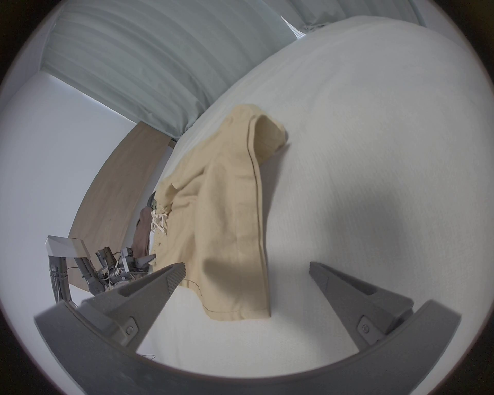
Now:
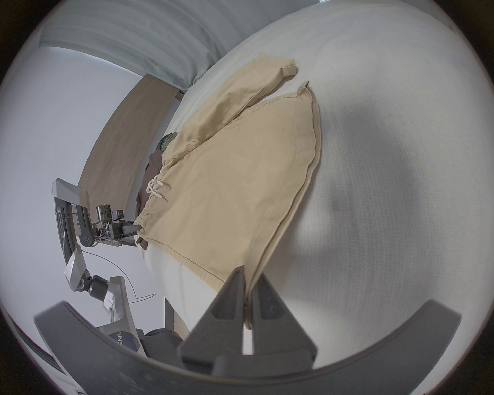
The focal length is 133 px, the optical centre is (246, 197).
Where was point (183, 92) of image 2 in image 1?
[175, 140]
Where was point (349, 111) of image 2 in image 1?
[362, 215]
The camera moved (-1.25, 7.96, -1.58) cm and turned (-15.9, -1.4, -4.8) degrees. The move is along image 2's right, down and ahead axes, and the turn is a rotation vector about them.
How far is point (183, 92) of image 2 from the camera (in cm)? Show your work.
Match in image 1: (175, 140)
Lens distortion: too large to triangulate
Depth: about 105.4 cm
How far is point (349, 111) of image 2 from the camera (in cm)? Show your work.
Match in image 1: (362, 215)
Lens distortion: too large to triangulate
Depth: about 9.2 cm
